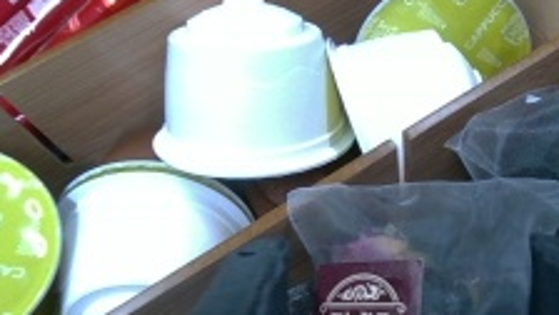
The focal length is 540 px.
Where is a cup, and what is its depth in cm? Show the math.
Location: (258, 126)
Edges: (213, 8), (263, 176)
Apparent size = sqrt((263 - 213)^2 + (176 - 8)^2) = 175 px
Actual size ≈ 4.2 cm
Depth = focal length * actual size / apparent size = 540 * 4.2 / 175 = 13.0 cm
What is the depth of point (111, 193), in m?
0.128
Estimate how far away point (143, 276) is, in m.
0.120
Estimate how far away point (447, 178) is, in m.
0.120
